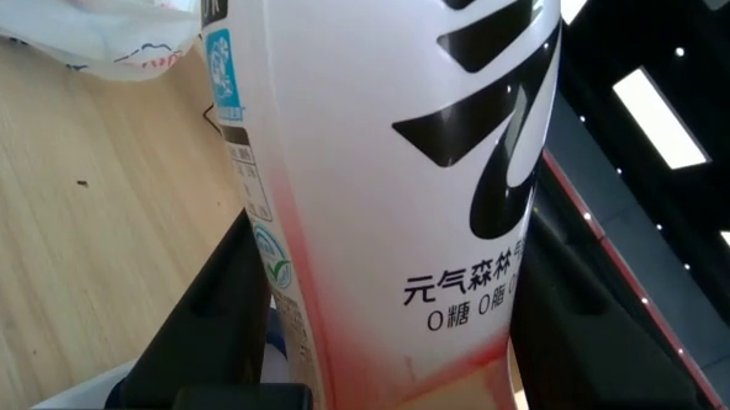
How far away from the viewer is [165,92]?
37.5 cm

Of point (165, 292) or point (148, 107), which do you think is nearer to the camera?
point (165, 292)

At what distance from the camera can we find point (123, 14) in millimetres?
222

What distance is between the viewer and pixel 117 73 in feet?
0.820

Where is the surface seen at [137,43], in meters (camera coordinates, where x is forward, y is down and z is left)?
(0.237, -0.097, 0.136)

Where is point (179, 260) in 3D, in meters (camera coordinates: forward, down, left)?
(0.243, 0.034, 0.113)

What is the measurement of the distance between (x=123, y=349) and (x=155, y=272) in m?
0.054

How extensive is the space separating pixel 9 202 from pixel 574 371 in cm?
20.8

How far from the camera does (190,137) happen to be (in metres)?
0.370

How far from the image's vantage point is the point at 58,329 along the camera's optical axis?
0.149m

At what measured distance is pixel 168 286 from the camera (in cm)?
22.0

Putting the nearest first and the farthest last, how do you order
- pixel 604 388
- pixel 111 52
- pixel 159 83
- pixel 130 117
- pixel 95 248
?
pixel 604 388 < pixel 95 248 < pixel 111 52 < pixel 130 117 < pixel 159 83

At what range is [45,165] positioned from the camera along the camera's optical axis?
0.628ft

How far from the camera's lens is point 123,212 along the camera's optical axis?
8.81 inches

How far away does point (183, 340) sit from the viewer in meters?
0.071

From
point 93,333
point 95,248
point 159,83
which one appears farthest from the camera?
point 159,83

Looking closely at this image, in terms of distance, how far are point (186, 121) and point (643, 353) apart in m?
0.395

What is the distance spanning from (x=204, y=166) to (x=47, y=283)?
21.5 centimetres

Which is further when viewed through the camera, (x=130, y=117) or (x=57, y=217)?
(x=130, y=117)

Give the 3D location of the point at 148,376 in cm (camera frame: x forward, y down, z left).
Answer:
(6.4, 2.8, 3.5)

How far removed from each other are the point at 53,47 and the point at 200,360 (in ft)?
0.736

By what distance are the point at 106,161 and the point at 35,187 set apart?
0.061 m

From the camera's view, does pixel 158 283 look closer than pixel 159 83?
Yes
